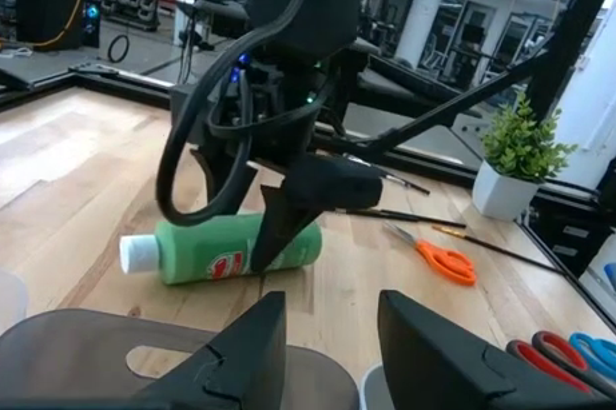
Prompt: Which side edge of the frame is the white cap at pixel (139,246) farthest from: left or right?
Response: Right

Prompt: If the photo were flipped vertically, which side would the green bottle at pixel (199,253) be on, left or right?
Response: Left

